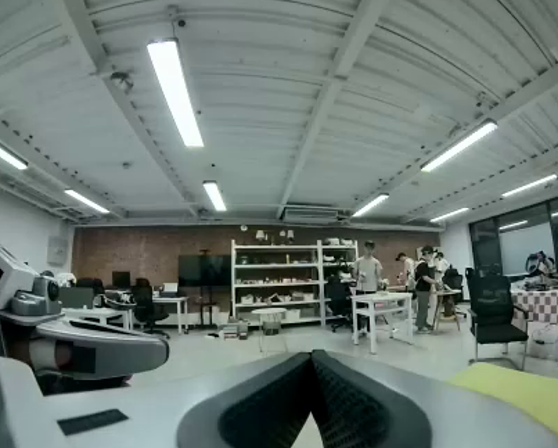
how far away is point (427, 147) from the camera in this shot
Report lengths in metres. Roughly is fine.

I'd say 2.51 metres.

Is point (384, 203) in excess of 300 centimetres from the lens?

Yes.

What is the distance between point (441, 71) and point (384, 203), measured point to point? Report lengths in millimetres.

Approximately 3585 millimetres.

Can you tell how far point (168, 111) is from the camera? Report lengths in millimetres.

Looks like 2104 millimetres.

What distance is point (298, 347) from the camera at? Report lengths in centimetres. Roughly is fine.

Approximately 291 centimetres.

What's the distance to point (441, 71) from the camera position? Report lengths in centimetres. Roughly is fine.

Maybe 138 centimetres.

